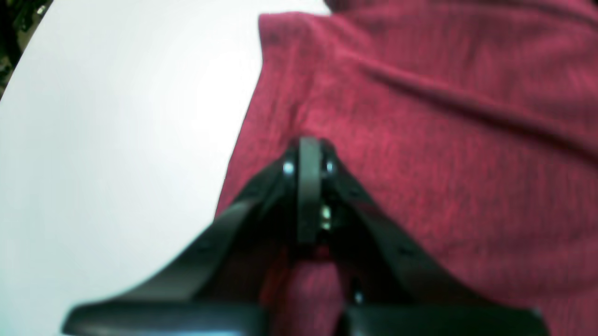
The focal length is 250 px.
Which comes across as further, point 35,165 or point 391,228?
point 35,165

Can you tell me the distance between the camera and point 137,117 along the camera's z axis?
0.161 m

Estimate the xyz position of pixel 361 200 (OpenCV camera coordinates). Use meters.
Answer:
(0.019, 0.010, 0.084)

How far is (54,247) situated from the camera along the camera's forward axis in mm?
146

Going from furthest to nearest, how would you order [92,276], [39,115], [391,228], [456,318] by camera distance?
[39,115], [92,276], [391,228], [456,318]

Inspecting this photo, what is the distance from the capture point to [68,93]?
0.616ft

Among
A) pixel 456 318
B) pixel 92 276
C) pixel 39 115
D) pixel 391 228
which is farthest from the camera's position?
pixel 39 115

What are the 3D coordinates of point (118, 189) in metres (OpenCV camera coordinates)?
(-0.108, 0.011, 0.147)

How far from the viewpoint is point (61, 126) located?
17.8 centimetres

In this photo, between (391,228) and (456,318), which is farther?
(391,228)

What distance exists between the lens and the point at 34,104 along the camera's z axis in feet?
0.645

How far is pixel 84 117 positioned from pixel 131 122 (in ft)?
0.148

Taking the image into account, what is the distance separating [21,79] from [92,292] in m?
0.216

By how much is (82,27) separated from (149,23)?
0.079 metres

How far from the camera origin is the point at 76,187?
157mm

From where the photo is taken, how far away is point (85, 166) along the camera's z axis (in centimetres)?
16.1

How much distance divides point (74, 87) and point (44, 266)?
12.8 cm

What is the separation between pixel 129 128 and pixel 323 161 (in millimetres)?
133

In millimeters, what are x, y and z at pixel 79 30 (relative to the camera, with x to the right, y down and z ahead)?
(-190, -119, 211)

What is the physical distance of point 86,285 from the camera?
0.131 m

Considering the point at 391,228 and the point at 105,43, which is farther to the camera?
the point at 105,43

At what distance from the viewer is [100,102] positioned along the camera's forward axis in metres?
0.174
